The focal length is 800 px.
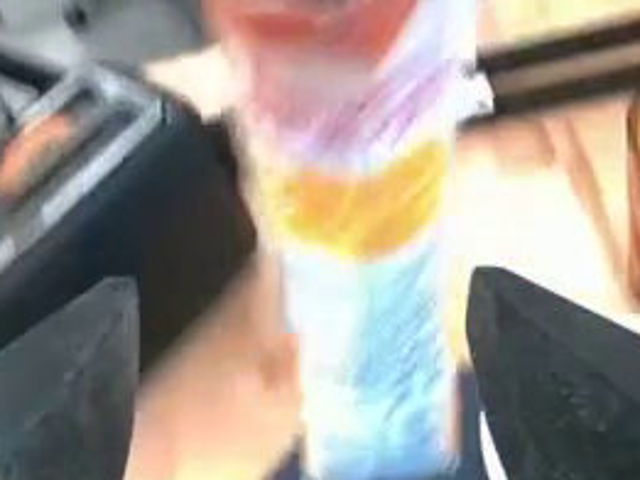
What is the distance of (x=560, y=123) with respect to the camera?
27.75 inches

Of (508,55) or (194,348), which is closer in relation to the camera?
(194,348)

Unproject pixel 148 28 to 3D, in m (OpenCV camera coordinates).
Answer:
(-0.542, -0.669, 2.424)

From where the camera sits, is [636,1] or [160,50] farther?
[160,50]

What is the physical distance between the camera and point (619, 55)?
0.73 m

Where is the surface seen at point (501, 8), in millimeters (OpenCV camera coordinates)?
(178, -232, 806)

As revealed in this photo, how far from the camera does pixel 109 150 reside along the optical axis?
1.700ft

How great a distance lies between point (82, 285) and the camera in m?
0.51

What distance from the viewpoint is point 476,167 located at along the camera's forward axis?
0.69 metres

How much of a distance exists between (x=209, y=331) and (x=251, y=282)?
0.178 ft

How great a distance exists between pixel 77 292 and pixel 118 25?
2.15m

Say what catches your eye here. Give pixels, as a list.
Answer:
- bag (349, 165)

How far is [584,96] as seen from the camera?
0.71 metres

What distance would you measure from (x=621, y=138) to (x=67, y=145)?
1.463 ft

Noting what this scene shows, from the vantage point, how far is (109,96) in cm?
55.5

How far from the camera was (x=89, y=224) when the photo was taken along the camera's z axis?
493 mm

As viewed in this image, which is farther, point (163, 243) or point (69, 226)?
point (163, 243)

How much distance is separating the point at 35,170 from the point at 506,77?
42.8 centimetres
